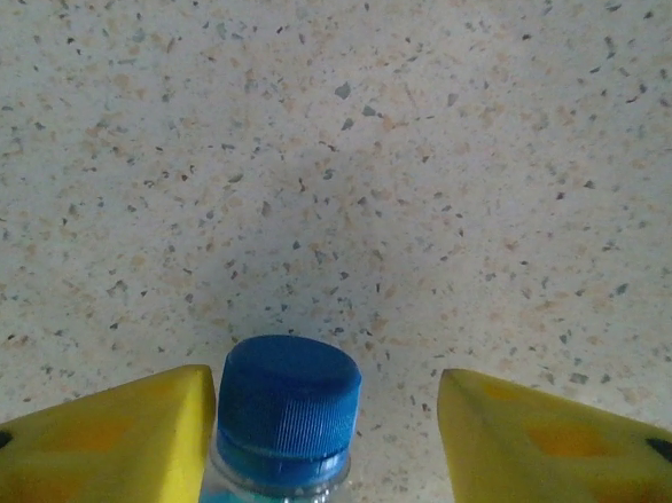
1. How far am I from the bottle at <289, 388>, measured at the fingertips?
0.8 centimeters
